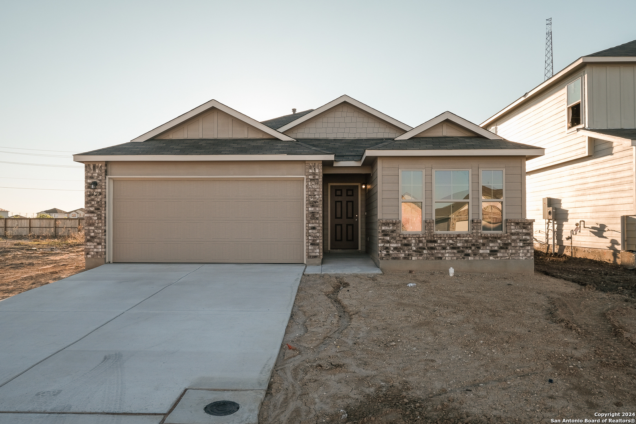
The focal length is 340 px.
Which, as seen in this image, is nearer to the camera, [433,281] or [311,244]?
[433,281]

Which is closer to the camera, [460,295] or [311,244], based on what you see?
[460,295]

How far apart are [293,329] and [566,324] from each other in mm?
3826

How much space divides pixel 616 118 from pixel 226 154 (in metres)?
12.0

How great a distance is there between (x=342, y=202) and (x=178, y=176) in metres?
5.26

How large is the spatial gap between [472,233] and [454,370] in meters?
5.78

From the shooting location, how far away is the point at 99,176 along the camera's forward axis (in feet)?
29.6

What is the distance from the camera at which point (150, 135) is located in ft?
32.6

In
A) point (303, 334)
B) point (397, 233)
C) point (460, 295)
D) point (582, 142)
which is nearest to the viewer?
point (303, 334)

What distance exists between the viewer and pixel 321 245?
359 inches

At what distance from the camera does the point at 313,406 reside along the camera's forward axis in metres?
2.79

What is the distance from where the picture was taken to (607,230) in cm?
1030

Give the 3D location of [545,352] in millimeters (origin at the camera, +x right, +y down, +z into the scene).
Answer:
(2552, 1577, 3828)

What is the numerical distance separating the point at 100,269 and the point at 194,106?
5.01 m

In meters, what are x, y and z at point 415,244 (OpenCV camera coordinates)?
(2.44, 0.82, 8.53)

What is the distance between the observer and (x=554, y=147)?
40.8 feet

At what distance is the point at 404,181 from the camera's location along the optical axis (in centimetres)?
863

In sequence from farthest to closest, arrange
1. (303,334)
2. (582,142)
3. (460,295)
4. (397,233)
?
(582,142)
(397,233)
(460,295)
(303,334)

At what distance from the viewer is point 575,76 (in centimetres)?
1115

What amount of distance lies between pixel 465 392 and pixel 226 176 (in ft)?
24.9

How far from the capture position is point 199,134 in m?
10.1

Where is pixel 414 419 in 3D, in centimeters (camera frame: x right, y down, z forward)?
(73, 157, 258)

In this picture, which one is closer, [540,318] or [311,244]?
[540,318]
